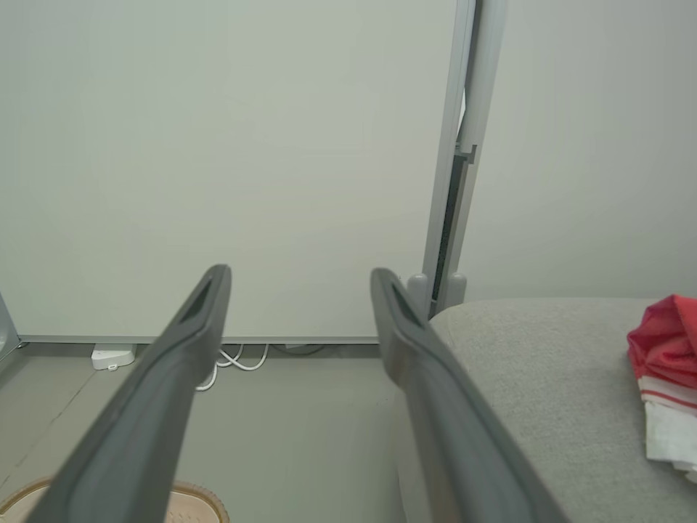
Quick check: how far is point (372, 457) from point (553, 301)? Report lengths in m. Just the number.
0.406
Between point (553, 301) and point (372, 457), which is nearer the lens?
point (553, 301)
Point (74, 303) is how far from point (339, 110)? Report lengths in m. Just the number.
0.707
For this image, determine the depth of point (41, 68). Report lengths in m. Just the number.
0.527
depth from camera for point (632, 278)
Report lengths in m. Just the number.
0.803
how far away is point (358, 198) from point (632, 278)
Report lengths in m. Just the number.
0.612
